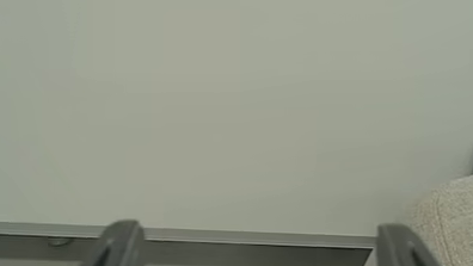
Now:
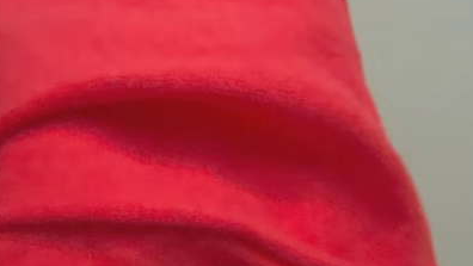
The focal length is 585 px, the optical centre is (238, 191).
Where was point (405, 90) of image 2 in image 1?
out of view
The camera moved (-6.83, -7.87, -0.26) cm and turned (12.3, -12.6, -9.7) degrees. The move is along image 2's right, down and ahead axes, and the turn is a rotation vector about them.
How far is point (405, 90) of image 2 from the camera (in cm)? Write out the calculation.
Same point in image 1: out of view, so can't triangulate
Depth by eye ≈ 58.2 cm
